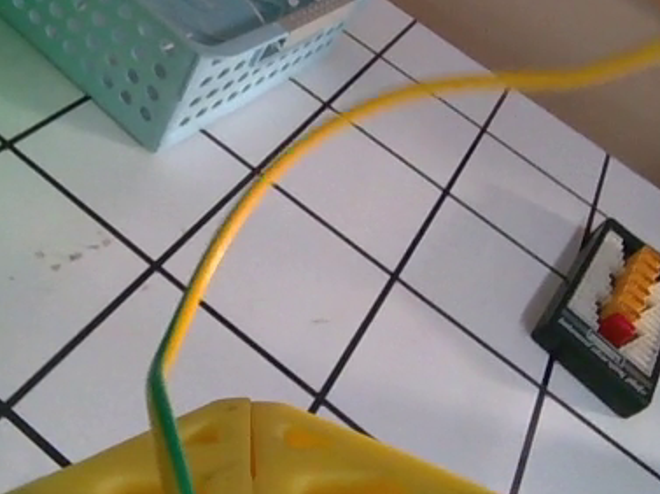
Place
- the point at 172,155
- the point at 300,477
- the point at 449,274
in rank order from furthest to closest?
1. the point at 449,274
2. the point at 172,155
3. the point at 300,477

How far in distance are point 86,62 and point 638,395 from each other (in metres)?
0.35

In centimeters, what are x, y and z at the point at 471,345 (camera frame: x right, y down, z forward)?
(7.7, 5.4, 40.2)

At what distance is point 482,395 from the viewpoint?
38.2 centimetres

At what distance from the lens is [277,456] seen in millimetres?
77

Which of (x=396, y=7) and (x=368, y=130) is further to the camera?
(x=396, y=7)

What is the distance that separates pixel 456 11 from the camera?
26.18 inches

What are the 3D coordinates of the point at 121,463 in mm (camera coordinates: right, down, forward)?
(-22, 23, 74)

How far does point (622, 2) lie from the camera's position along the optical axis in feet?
2.00

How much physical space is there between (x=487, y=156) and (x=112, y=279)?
316 millimetres

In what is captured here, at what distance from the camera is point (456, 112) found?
55.2 cm

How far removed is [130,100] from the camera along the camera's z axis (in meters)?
0.36

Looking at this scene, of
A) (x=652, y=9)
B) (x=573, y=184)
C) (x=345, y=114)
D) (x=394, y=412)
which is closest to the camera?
(x=394, y=412)

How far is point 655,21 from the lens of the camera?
0.61 m

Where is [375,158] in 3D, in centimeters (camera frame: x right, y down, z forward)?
(2.9, -5.9, 46.7)

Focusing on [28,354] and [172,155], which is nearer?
[28,354]

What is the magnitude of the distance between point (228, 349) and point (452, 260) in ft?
0.56

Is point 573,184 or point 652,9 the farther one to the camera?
point 652,9

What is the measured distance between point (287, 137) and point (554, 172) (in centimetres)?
23.3

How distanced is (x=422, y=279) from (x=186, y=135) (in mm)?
160

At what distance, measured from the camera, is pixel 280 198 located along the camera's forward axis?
0.40m

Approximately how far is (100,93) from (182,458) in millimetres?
331

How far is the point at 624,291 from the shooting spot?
1.488ft
